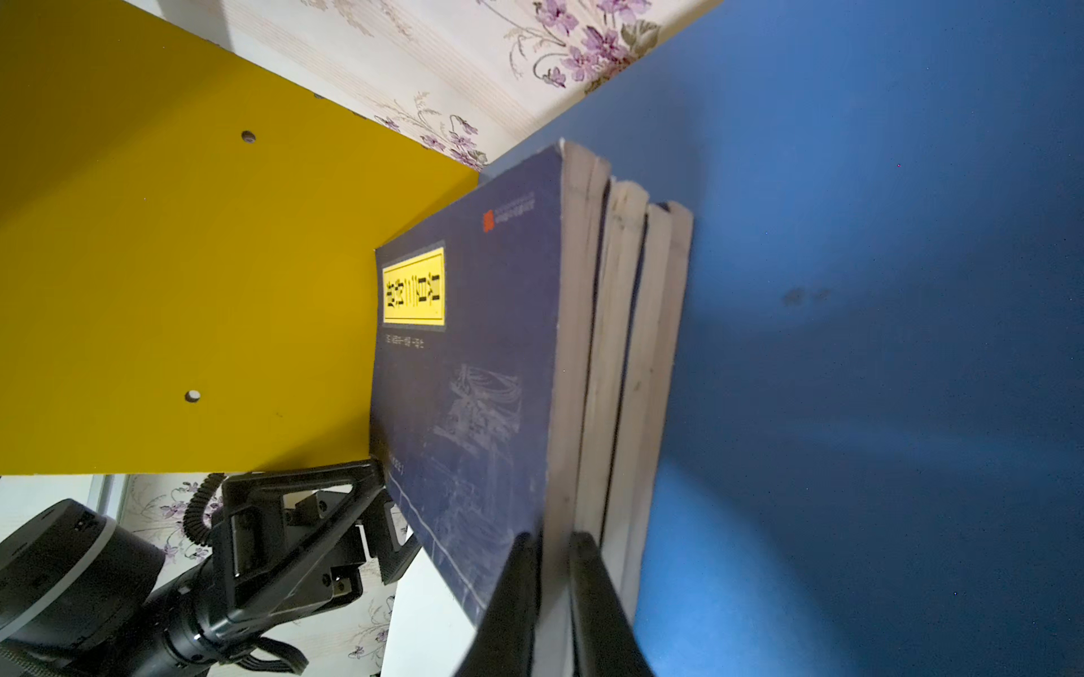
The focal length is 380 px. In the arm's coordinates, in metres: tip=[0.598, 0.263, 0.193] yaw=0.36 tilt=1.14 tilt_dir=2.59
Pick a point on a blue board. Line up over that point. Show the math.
Blue board: at (864, 139)
Going straight down, the gripper lands at: (616, 541)
Error right in the picture: about 0.074 m
Error up in the picture: about 0.083 m
Picture right, in the arm's axes = (cos(yaw), sin(yaw)) = (cos(0.36), sin(0.36)) = (0.936, 0.352)
Picture up, in the arm's axes = (-sin(yaw), cos(yaw)) = (-0.352, 0.936)
Move = error right * picture right + error up * picture up = 0.074 * (0.936, 0.352) + 0.083 * (-0.352, 0.936) = (0.040, 0.104) m
Goal = tip + move = (0.598, 0.263) + (0.040, 0.104) = (0.638, 0.367) m
Distance to move = sqrt(0.040^2 + 0.104^2) = 0.111 m
Lined up before moving (within 0.02 m)? 0.111 >= 0.02, so no
